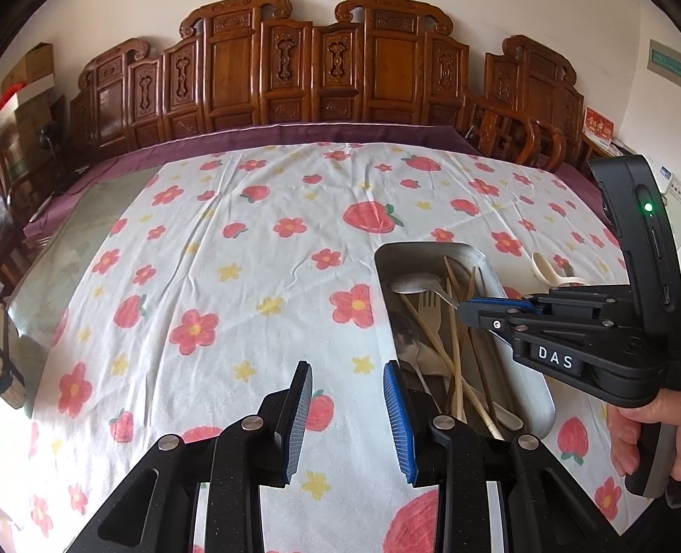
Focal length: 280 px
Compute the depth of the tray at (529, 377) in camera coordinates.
19.0 cm
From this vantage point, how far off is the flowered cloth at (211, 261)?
32.9 cm
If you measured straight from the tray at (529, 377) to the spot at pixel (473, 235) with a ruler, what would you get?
24.4 cm
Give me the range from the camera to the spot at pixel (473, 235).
38.2 cm
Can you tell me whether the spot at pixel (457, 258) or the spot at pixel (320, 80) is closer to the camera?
The spot at pixel (457, 258)
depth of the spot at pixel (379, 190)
45.1 cm
